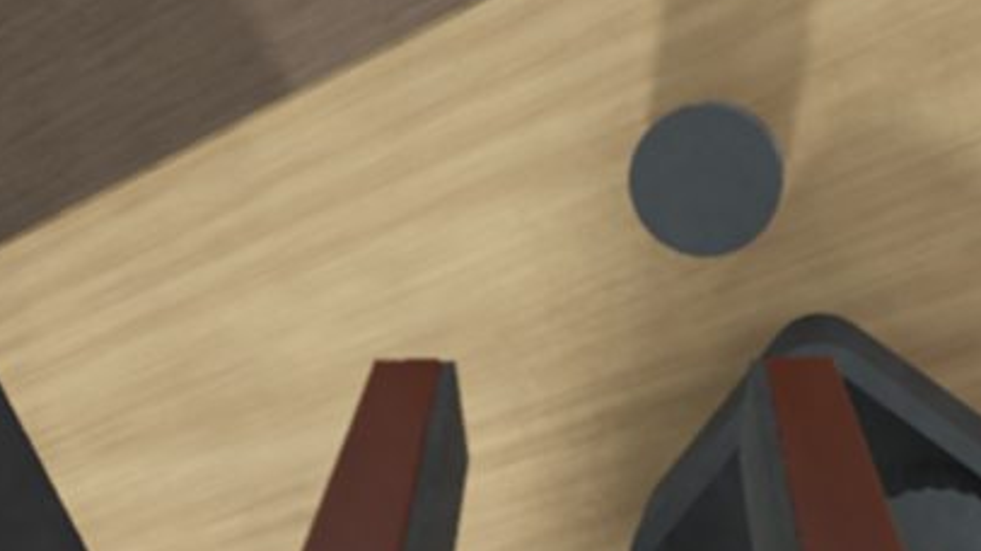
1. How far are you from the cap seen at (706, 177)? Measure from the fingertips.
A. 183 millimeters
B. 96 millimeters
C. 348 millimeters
B. 96 millimeters
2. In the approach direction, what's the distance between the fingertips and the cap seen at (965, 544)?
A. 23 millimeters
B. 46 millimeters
B. 46 millimeters
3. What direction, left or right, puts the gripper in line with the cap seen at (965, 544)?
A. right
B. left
A. right
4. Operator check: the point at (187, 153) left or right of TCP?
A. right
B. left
B. left
